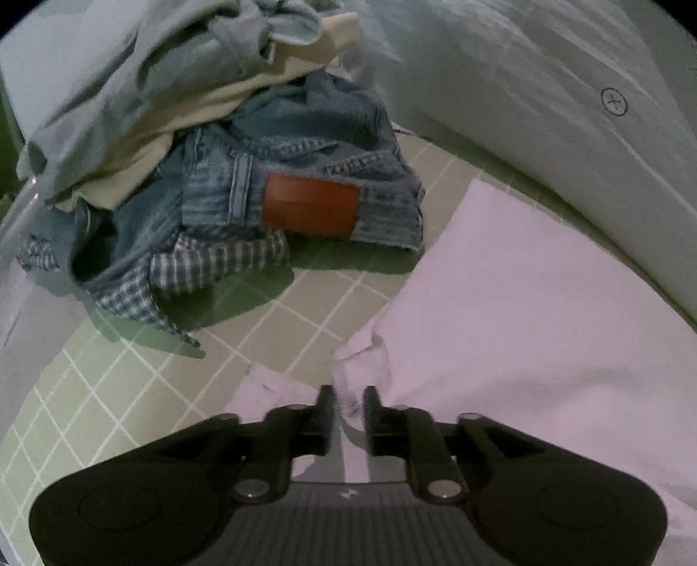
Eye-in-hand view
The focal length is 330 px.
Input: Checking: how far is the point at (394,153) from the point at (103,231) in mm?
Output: About 231mm apart.
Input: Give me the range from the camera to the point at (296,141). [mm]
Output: 215mm from the camera.
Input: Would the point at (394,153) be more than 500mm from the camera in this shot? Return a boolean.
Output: False
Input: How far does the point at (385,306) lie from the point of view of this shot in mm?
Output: 216mm, roughly.
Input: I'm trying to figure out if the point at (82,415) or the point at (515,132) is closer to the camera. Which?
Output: Closer: the point at (82,415)
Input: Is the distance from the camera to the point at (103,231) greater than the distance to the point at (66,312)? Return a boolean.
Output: False
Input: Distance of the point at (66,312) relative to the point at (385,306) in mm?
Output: Estimated: 275mm.
